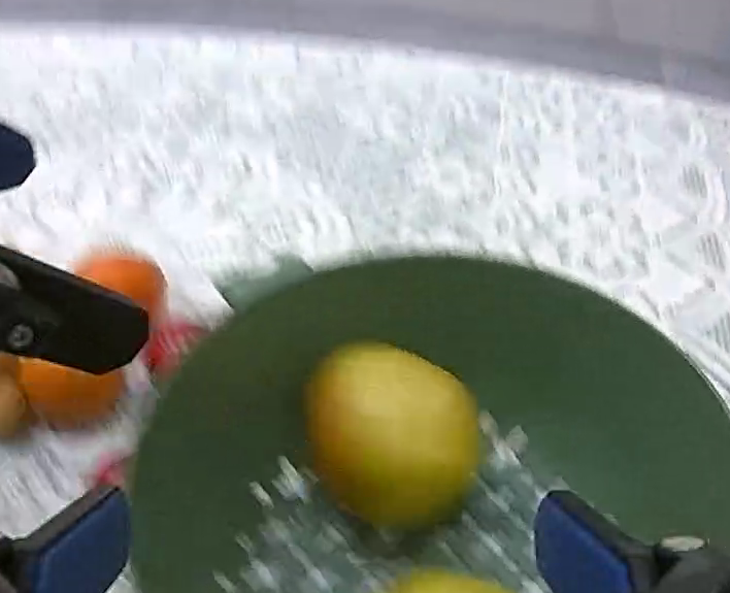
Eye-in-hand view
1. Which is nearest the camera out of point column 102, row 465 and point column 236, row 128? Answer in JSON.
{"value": "point column 102, row 465"}
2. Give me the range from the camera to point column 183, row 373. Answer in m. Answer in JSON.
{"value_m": 0.251}
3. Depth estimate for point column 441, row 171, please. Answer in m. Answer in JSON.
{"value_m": 0.476}
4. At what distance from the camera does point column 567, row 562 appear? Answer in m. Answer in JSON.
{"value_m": 0.123}
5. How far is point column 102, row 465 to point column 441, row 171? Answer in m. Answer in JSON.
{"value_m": 0.274}
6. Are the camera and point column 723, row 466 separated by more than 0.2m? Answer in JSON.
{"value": true}
